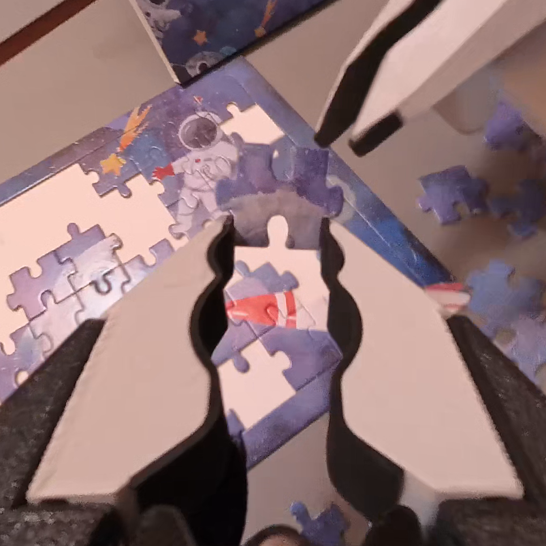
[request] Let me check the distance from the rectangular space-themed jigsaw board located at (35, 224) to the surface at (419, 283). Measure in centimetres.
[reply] A string stretched from the rectangular space-themed jigsaw board located at (35, 224) to the surface at (419, 283) would measure 21 cm.
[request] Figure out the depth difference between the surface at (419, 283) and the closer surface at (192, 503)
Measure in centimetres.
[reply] The additional distance from the camera to the surface at (419, 283), beyond the surface at (192, 503), is 15 cm.
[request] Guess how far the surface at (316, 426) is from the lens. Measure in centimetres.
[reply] The scene depth at the surface at (316, 426) is 20 cm.
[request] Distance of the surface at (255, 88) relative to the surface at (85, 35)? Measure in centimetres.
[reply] Measured point to point, the surface at (85, 35) and the surface at (255, 88) are 13 cm apart.
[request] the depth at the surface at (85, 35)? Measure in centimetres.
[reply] From the lens, the surface at (85, 35) is about 32 cm away.
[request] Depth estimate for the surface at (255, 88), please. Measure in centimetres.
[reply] The camera sees the surface at (255, 88) at a depth of 28 cm.
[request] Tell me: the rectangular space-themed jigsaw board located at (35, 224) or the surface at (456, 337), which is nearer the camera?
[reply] For the rectangular space-themed jigsaw board located at (35, 224) versus the surface at (456, 337), closer to the camera is the surface at (456, 337).
